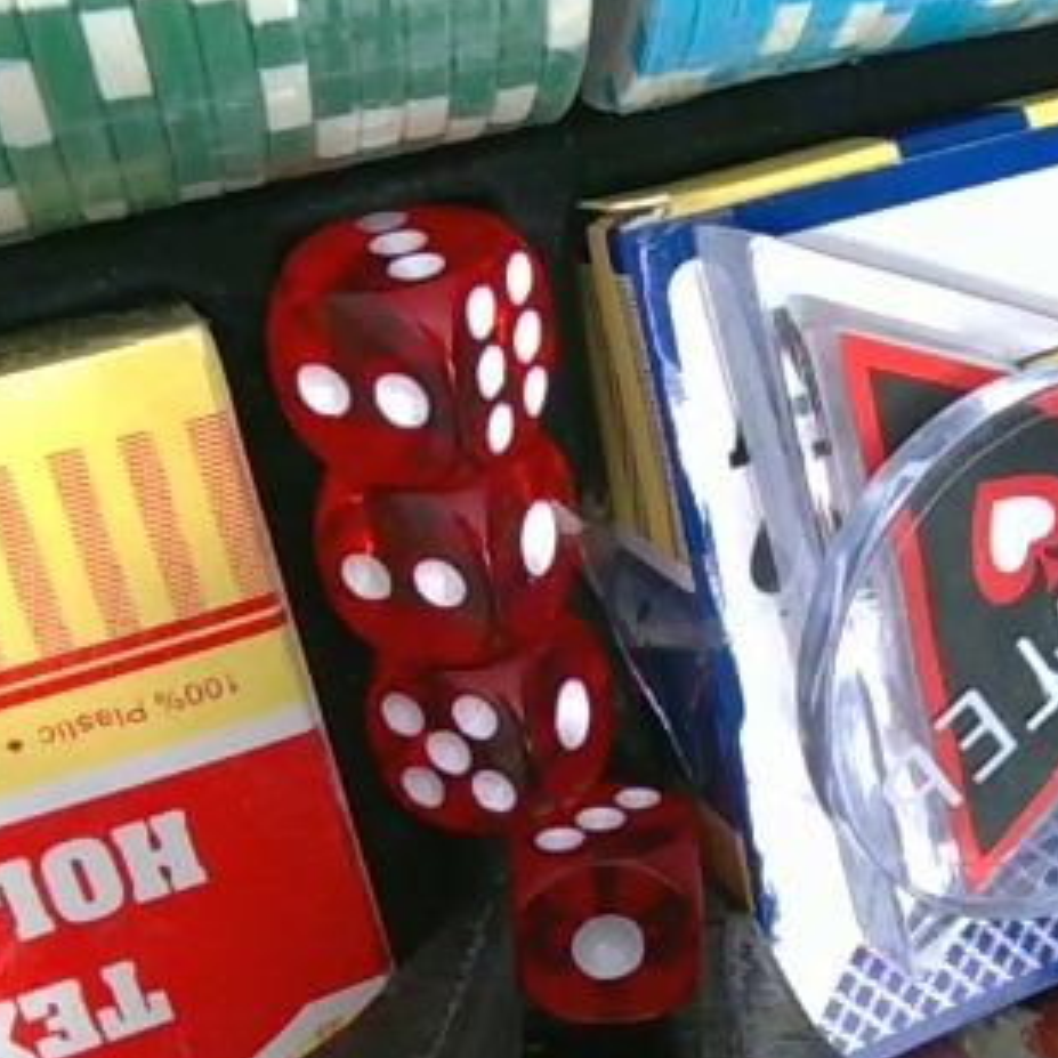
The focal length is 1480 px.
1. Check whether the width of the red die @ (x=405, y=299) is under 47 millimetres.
yes
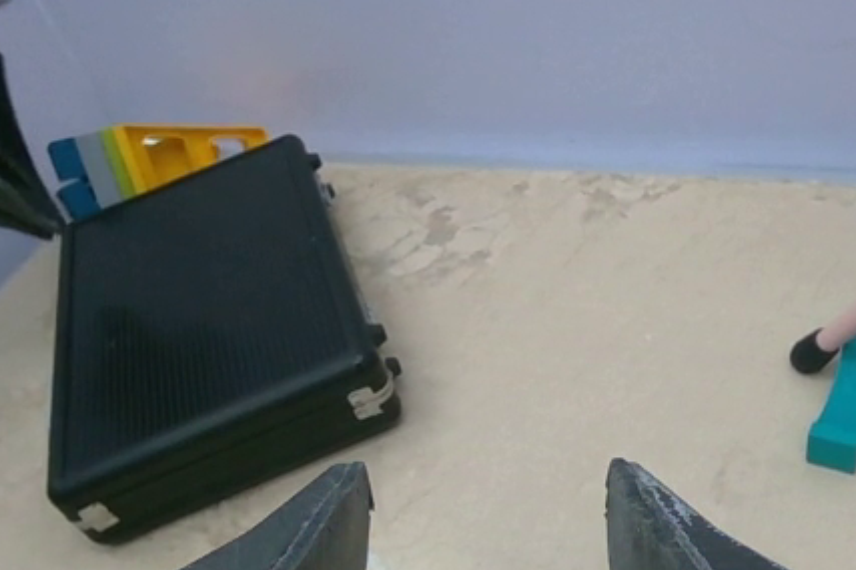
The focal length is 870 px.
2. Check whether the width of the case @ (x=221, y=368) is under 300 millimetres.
yes
